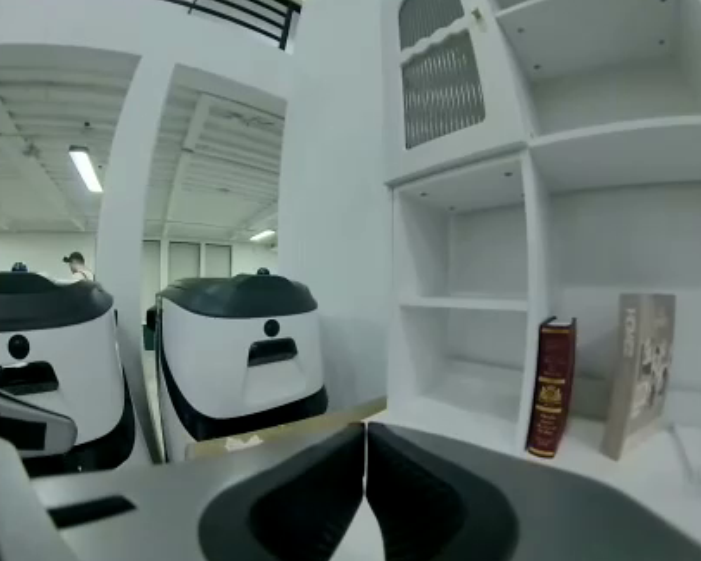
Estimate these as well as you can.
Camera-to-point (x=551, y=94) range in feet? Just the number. 1.6
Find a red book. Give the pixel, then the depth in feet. (x=553, y=384), 1.1 ft
